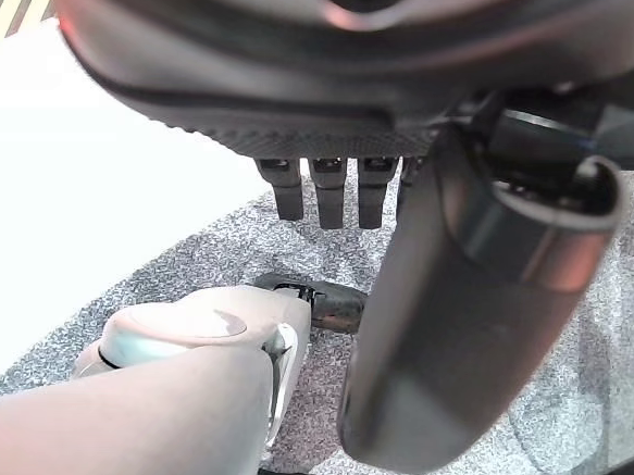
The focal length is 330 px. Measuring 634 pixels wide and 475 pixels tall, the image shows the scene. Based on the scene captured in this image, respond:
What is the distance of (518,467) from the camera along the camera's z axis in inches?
19.01

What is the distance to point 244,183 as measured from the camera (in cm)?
51.0

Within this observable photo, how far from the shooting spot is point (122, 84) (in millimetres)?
57

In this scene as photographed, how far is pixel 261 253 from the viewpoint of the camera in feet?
1.645

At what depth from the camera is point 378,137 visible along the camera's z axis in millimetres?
67

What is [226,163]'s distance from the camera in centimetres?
51.1

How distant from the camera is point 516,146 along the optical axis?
0.155ft

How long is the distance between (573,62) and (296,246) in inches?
18.38

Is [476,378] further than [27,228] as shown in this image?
No

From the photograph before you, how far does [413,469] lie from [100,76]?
118 mm

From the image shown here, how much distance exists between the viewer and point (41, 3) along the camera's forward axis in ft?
1.651

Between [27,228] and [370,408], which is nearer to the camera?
[370,408]

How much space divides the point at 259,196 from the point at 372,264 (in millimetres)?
202

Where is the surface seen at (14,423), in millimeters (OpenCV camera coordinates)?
(-75, 46, 86)

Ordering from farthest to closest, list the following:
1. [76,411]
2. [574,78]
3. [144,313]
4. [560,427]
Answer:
[560,427] → [144,313] → [76,411] → [574,78]

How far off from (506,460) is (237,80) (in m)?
0.645

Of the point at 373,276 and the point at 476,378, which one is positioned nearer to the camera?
the point at 476,378

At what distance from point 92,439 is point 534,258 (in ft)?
0.364

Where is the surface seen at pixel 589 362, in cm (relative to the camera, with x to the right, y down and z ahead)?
(44.7, 20.5, 50.3)

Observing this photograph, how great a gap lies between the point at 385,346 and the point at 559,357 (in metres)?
0.597

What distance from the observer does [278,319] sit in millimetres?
250

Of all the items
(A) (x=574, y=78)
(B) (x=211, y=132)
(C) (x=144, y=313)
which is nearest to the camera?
(A) (x=574, y=78)

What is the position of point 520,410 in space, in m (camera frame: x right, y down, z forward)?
(0.320, 0.272, 0.491)
